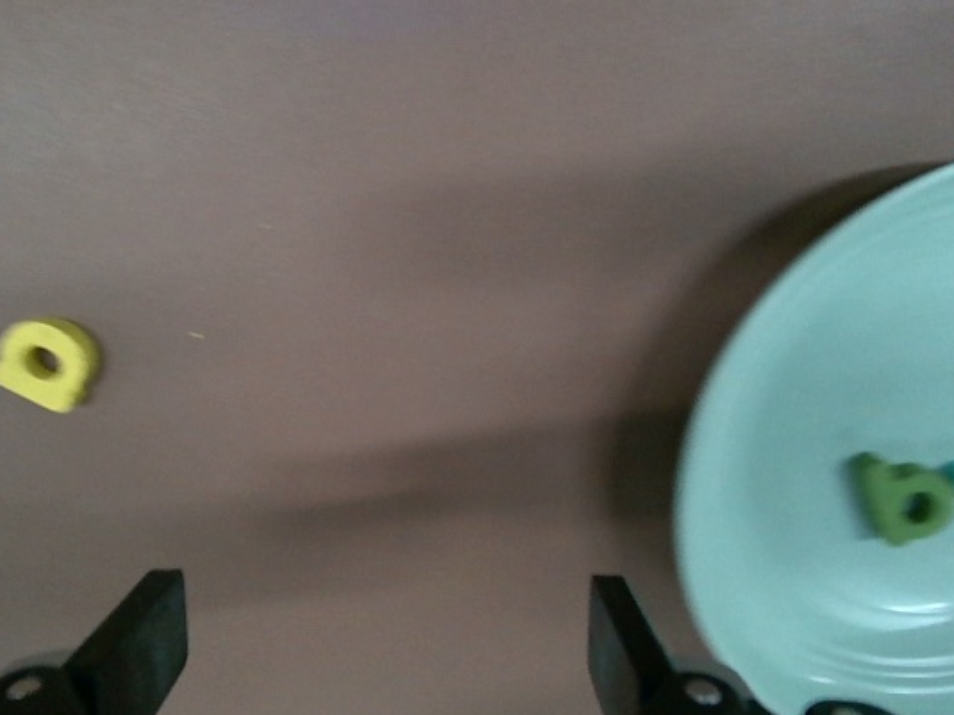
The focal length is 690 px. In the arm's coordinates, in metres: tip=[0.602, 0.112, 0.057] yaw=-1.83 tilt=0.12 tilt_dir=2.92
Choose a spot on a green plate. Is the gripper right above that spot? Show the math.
Green plate: pixel (774, 444)
Where the gripper would land: (402, 480)
Gap right in the image ≈ 0.117 m
Gap up in the image ≈ 0.014 m
Image right, in the arm's axes = (cos(yaw), sin(yaw)) = (cos(-1.83), sin(-1.83)) = (-0.256, -0.967)
Image up, in the arm's axes = (-sin(yaw), cos(yaw)) = (0.967, -0.256)
Move = gap right * image right + gap up * image up = 0.117 * (-0.256, -0.967) + 0.014 * (0.967, -0.256) = (-0.016, -0.117) m
Target = tip + move = (0.602, 0.112) + (-0.016, -0.117) = (0.586, -0.005) m
Distance to move = sqrt((-0.016)^2 + (-0.117)^2) = 0.118 m
Lined up (within 0.02 m)? 0.118 >= 0.02, so no
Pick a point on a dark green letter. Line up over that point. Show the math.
Dark green letter: pixel (899, 501)
Where the gripper would land: (402, 480)
Gap right in the image ≈ 0.159 m
Gap up in the image ≈ -0.006 m
Image right, in the arm's axes = (cos(yaw), sin(yaw)) = (cos(-1.83), sin(-1.83)) = (-0.256, -0.967)
Image up, in the arm's axes = (-sin(yaw), cos(yaw)) = (0.967, -0.256)
Move = gap right * image right + gap up * image up = 0.159 * (-0.256, -0.967) + (-0.006) * (0.967, -0.256) = (-0.047, -0.152) m
Target = tip + move = (0.602, 0.112) + (-0.047, -0.152) = (0.555, -0.040) m
Distance to move = sqrt((-0.047)^2 + (-0.152)^2) = 0.159 m
Already lined up (within 0.02 m)? 0.159 >= 0.02, so no
